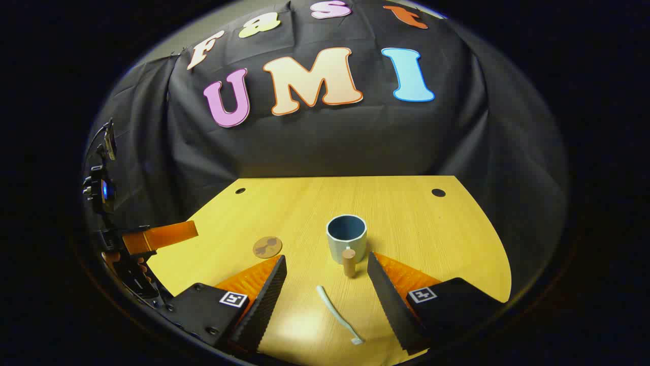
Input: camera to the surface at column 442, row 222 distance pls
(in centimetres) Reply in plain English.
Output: The surface at column 442, row 222 has a depth from the camera of 34.6 centimetres.
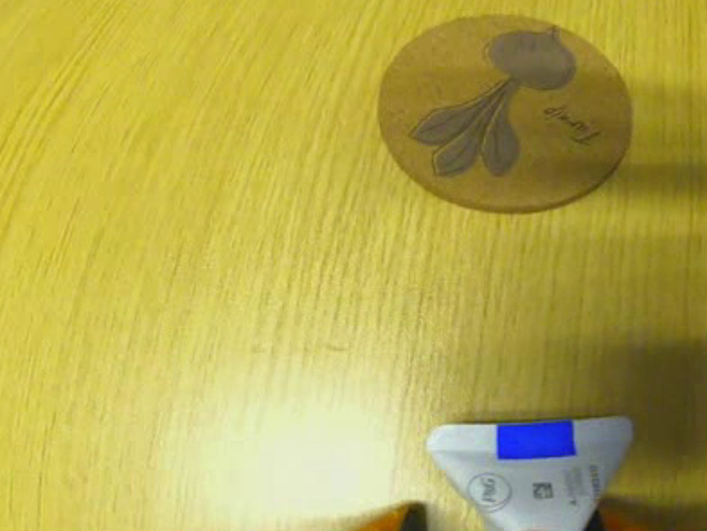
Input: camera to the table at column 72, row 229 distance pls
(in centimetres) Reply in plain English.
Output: The table at column 72, row 229 has a depth from the camera of 18.0 centimetres.
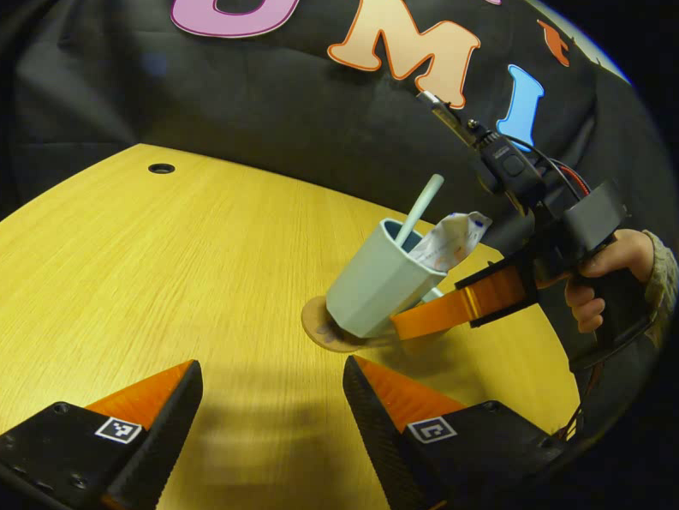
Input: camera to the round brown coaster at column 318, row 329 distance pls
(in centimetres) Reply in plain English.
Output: The round brown coaster at column 318, row 329 has a depth from the camera of 27.0 centimetres.
